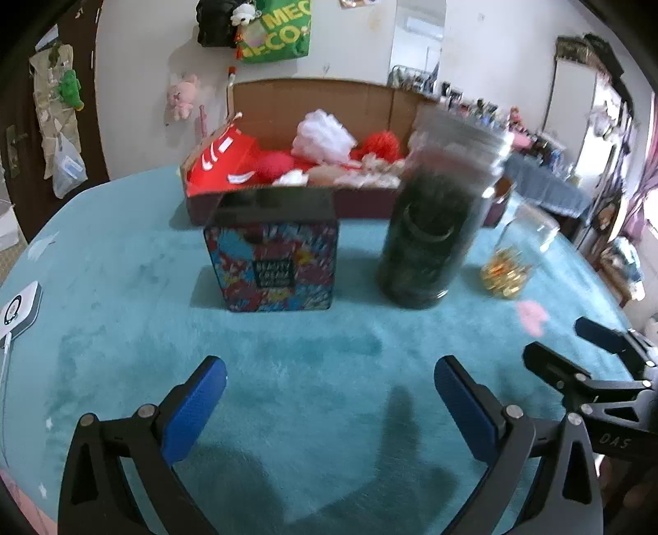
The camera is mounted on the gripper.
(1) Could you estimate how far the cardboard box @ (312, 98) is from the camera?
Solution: 34.3 cm
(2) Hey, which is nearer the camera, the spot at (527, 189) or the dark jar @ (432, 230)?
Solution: The dark jar @ (432, 230)
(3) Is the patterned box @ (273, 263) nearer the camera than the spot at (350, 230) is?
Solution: Yes
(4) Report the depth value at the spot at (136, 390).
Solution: 10.6 cm
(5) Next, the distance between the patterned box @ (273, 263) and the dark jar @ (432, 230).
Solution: 8.8 cm
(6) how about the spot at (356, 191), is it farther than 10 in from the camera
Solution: No
